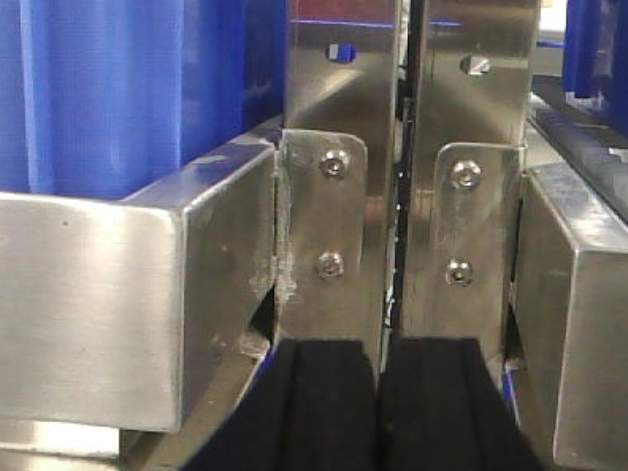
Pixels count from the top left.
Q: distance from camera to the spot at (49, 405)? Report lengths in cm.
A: 23.9 cm.
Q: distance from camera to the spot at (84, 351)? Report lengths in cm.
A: 23.6 cm.
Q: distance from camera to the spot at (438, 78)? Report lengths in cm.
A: 29.7 cm.
